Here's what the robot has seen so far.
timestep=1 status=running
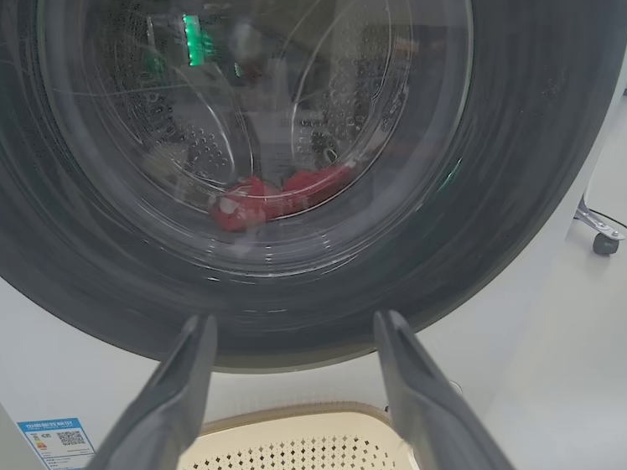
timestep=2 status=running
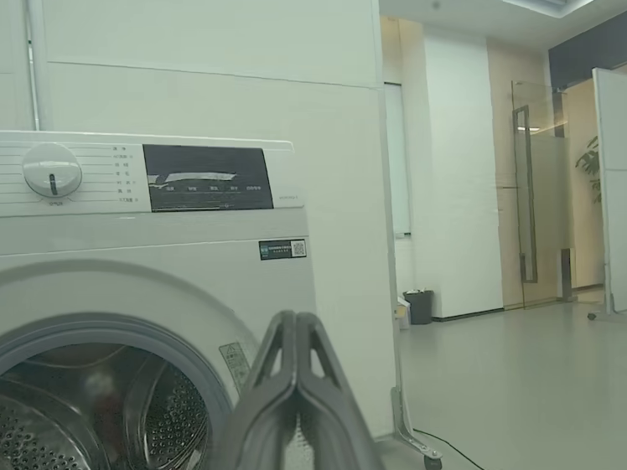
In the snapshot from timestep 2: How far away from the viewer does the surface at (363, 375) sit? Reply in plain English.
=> The surface at (363, 375) sits 116.5 centimetres from the camera.
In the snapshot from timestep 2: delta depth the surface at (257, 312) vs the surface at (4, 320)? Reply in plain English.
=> The surface at (257, 312) sits deeper in the scene than the surface at (4, 320), by 13.5 centimetres.
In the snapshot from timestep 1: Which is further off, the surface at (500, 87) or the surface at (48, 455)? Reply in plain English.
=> Between the surface at (500, 87) and the surface at (48, 455), the object deeper in the scene is the surface at (48, 455).
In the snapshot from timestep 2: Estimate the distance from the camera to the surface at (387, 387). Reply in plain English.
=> Relative to the camera, the surface at (387, 387) sits at a depth of 120.2 centimetres.
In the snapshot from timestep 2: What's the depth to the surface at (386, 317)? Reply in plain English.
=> The surface at (386, 317) lies at roughly 122.1 centimetres from the camera.
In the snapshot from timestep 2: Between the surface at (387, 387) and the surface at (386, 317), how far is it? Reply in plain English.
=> From the surface at (386, 317) to the surface at (387, 387) it is 21.5 centimetres.
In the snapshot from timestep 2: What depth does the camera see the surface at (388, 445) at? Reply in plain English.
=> The camera's distance to the surface at (388, 445) comes out to 123.4 centimetres.
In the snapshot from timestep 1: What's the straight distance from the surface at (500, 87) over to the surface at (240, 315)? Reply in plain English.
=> Measured in 3D, the distance from the surface at (500, 87) to the surface at (240, 315) is 26.0 centimetres.
